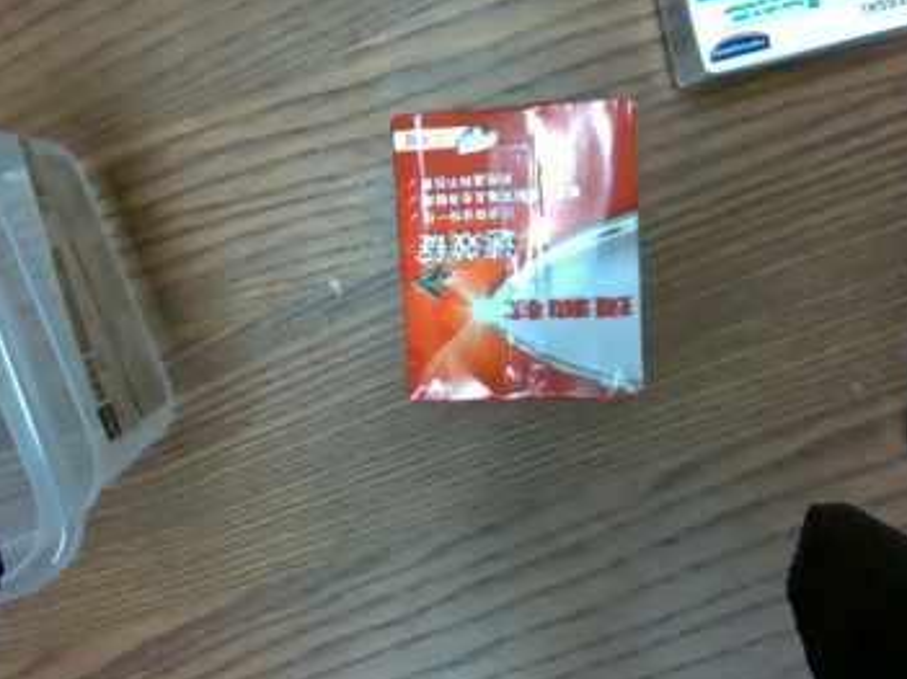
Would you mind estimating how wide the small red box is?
Probably around 68 millimetres.

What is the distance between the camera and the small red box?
The small red box sits about 243 millimetres away.

